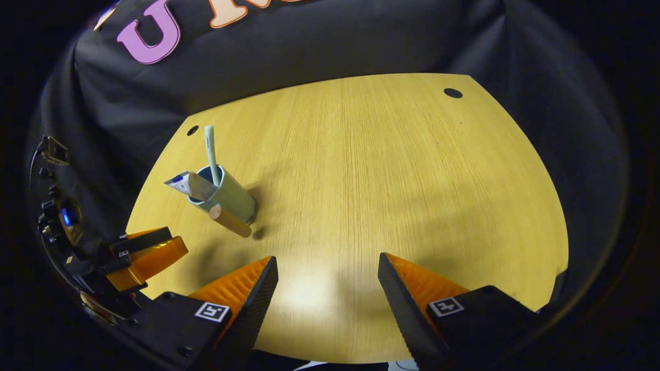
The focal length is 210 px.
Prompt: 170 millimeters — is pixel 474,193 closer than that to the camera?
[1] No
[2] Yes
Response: [1]

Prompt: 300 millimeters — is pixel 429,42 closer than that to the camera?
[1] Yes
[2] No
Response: [2]

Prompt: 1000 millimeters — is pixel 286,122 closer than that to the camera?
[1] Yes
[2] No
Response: [1]

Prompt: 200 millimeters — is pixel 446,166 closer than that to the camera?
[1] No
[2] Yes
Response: [1]

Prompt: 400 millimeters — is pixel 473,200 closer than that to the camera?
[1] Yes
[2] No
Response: [1]

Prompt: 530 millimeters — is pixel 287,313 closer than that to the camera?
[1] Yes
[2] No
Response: [1]

